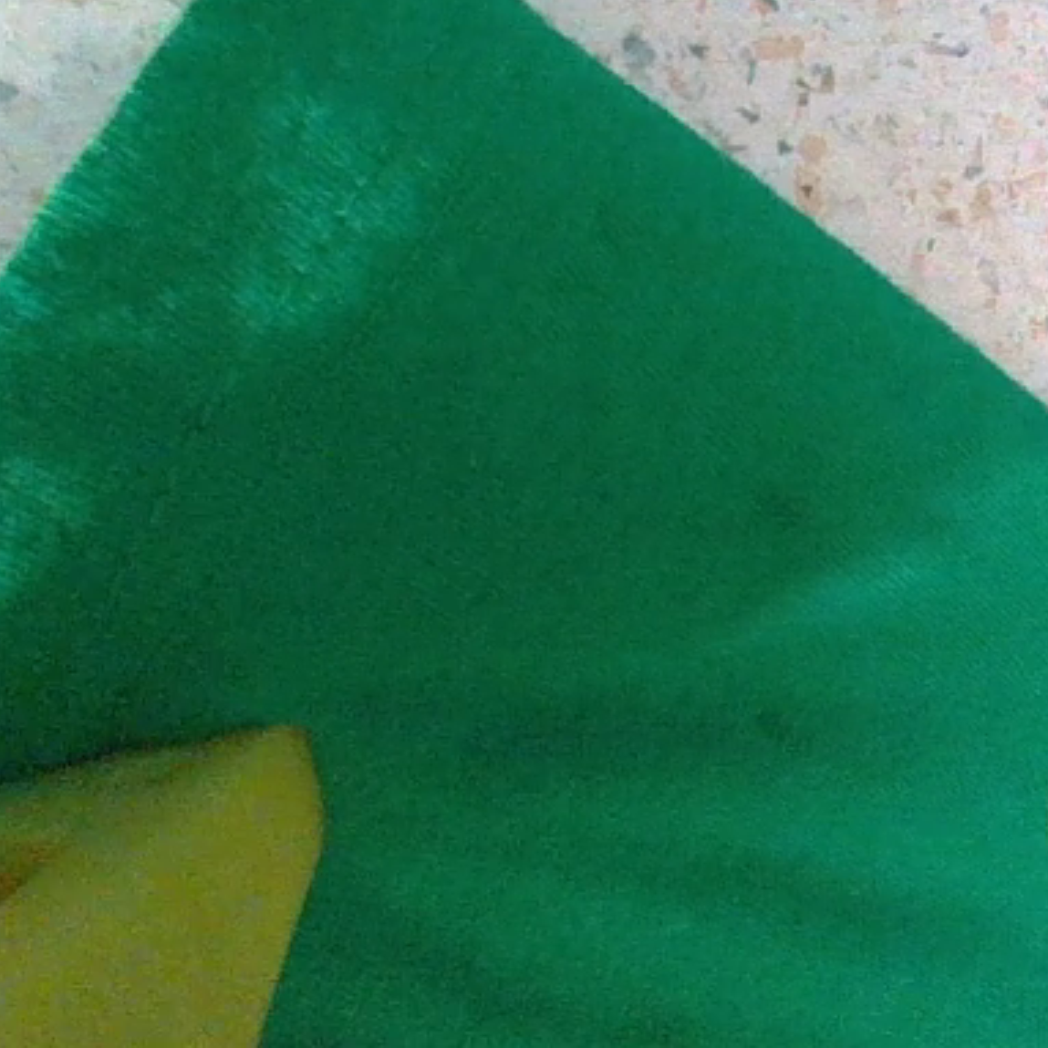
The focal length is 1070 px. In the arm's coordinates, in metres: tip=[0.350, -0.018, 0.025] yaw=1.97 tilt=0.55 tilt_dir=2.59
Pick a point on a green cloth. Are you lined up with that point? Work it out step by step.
Green cloth: pixel (403, 406)
Spot straight below the gripper: (611, 711)
Error right in the picture ≈ -0.020 m
Error up in the picture ≈ 0.033 m
Picture right, in the arm's axes = (cos(yaw), sin(yaw)) = (cos(1.97), sin(1.97)) = (-0.389, 0.921)
Picture up, in the arm's axes = (-sin(yaw), cos(yaw)) = (-0.921, -0.389)
Move = error right * picture right + error up * picture up = -0.020 * (-0.389, 0.921) + 0.033 * (-0.921, -0.389) = (-0.023, -0.031) m
New position = tip + move = (0.350, -0.018) + (-0.023, -0.031) = (0.327, -0.049) m
Length of the move = sqrt((-0.023)^2 + (-0.031)^2) = 0.039 m
Lined up (within 0.02 m)? 0.039 >= 0.02, so no
